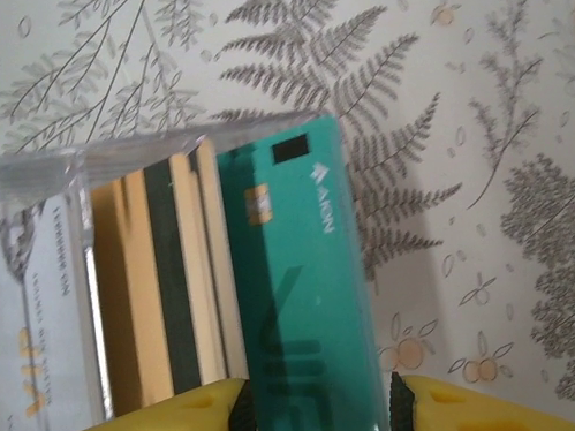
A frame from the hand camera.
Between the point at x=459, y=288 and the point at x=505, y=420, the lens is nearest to the point at x=505, y=420.
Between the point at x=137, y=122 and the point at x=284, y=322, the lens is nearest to the point at x=284, y=322.
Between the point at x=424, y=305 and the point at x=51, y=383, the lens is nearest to the point at x=51, y=383.
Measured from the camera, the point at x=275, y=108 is 19.1 cm away.
